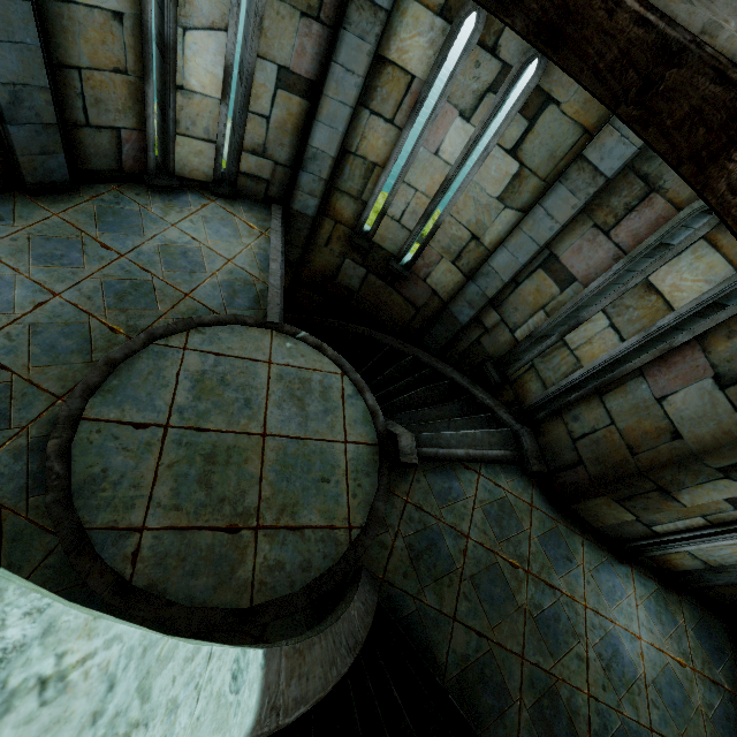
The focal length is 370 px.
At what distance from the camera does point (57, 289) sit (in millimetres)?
4184

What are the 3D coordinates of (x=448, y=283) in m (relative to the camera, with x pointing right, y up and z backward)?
(1.46, 1.54, -6.71)

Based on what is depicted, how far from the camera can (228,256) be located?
5516 mm

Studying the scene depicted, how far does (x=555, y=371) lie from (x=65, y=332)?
634 centimetres

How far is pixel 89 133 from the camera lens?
15.3 feet

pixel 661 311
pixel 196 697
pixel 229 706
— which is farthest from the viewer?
pixel 661 311

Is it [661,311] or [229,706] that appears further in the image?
[661,311]

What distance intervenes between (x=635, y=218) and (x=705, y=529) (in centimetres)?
392

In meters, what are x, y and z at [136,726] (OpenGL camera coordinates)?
(-0.53, -0.82, -0.84)

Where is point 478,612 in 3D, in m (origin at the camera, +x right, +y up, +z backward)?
(1.26, -2.80, -4.23)

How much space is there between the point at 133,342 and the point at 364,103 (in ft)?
14.8

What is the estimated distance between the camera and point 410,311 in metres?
7.52

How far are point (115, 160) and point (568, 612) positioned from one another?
854 cm

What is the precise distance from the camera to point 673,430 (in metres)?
4.21

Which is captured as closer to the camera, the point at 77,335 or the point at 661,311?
the point at 77,335

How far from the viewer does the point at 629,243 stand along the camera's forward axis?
182 inches

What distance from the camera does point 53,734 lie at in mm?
678

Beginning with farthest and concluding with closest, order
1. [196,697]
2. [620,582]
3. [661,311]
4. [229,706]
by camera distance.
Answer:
[620,582] > [661,311] > [229,706] > [196,697]

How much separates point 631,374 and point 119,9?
720cm

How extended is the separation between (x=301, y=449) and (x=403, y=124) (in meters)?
4.84

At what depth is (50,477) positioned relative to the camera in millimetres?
3254

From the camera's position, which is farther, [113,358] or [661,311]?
[661,311]

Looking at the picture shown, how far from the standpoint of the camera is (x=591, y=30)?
2164 mm
